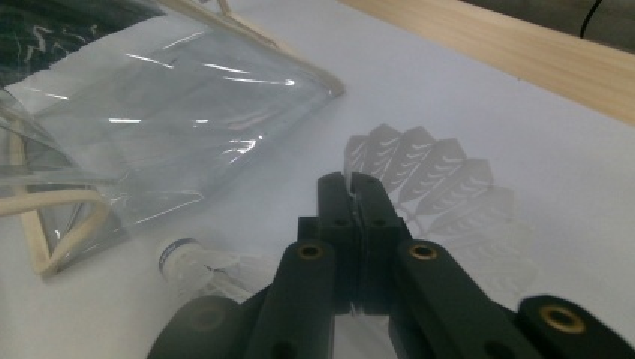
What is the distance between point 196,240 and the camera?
8.13 inches

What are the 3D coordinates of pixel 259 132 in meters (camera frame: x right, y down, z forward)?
(-0.044, -0.036, 0.253)

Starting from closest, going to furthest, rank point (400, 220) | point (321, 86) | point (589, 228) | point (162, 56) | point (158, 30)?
point (400, 220), point (589, 228), point (321, 86), point (162, 56), point (158, 30)

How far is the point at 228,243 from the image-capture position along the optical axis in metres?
0.202

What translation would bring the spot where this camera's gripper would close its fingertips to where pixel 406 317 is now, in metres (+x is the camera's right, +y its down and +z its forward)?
(0.010, 0.023, -0.042)

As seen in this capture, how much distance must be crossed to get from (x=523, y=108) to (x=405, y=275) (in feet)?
0.689

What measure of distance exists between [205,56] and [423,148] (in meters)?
0.259

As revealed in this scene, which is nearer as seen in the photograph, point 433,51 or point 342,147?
point 342,147

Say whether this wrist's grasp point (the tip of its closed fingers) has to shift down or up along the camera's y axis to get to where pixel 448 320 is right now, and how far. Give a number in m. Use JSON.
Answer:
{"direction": "down", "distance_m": 0.017}

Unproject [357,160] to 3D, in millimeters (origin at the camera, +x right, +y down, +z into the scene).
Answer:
(20, -9, 162)

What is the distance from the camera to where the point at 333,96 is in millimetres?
262

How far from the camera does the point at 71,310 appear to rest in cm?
19.3

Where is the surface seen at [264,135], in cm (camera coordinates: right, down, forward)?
(-4.0, -3.4, 25.0)

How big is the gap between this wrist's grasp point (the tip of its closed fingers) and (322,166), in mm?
113

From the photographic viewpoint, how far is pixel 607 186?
7.15 inches

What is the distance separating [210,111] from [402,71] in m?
0.164

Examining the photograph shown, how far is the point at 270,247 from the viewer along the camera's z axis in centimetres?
19.5

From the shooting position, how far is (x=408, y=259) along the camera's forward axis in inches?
2.78

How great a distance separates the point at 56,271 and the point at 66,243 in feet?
0.088

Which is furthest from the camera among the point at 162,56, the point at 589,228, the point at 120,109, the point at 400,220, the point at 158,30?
the point at 158,30

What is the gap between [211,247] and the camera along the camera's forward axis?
0.201 metres

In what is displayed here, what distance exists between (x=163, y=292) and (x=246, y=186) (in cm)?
8.2

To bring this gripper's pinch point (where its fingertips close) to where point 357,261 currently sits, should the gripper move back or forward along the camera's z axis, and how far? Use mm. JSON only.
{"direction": "back", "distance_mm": 30}

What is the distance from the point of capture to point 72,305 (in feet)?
0.637

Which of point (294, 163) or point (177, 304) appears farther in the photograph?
point (294, 163)

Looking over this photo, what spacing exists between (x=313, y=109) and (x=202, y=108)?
10.0 centimetres

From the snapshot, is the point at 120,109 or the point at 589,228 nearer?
the point at 589,228
